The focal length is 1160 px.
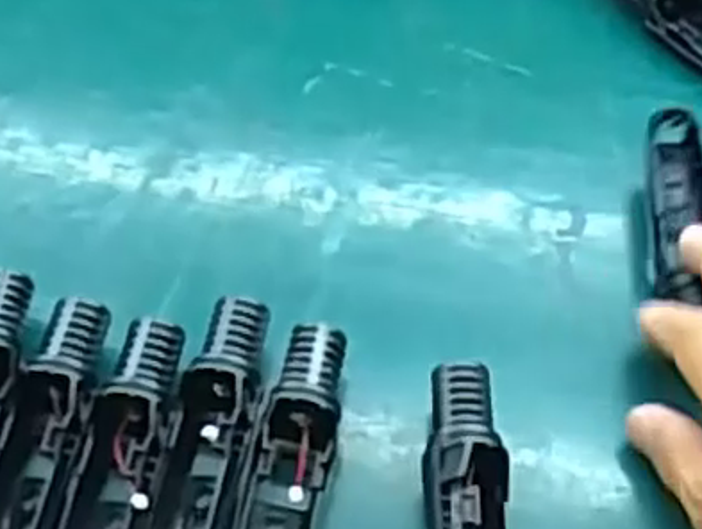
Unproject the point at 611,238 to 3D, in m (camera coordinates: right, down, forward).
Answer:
(0.117, -0.012, 0.521)

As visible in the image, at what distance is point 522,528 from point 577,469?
0.034 meters

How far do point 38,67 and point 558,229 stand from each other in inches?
11.02

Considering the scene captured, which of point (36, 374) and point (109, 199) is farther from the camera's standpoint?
point (109, 199)

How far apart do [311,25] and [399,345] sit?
211mm

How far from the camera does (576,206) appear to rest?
1.746 ft

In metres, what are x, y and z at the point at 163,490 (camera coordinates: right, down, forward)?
(-0.069, 0.083, 0.437)

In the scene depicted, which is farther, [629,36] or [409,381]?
[629,36]

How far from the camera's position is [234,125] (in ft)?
1.879

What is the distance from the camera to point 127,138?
0.566m

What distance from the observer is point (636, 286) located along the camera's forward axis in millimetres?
506

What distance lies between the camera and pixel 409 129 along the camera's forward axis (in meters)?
0.567

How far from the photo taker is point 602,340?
492 millimetres

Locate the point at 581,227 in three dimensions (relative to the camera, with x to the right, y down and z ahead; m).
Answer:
(0.105, -0.017, 0.525)

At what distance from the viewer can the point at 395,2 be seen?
0.629 m

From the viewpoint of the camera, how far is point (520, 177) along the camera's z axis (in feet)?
1.787

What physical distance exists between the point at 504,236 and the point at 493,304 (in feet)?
0.123

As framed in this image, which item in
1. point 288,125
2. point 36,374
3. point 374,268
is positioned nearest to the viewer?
point 36,374

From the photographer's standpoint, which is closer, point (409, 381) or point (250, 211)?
point (409, 381)

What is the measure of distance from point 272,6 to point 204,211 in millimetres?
154

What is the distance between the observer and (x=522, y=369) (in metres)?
0.483

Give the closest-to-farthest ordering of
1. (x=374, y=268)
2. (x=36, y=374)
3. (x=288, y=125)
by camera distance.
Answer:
1. (x=36, y=374)
2. (x=374, y=268)
3. (x=288, y=125)

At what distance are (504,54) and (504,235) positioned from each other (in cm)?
12.6
